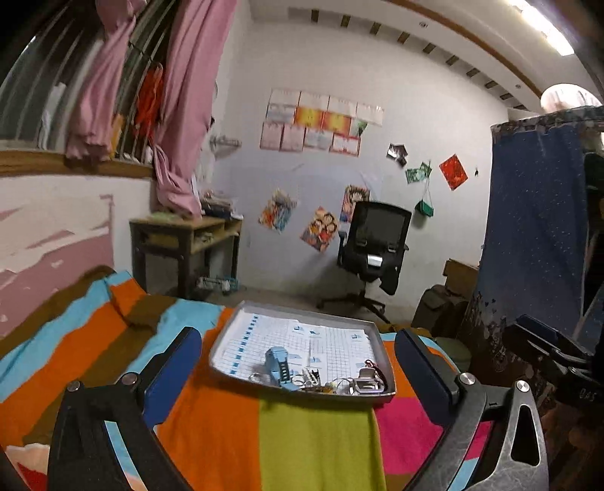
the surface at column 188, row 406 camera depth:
0.32 m
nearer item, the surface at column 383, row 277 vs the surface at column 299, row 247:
the surface at column 383, row 277
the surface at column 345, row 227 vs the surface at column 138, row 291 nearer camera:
the surface at column 138, row 291
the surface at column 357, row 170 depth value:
2.07 m
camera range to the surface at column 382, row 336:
0.59 m
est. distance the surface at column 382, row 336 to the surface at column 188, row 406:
0.51 m
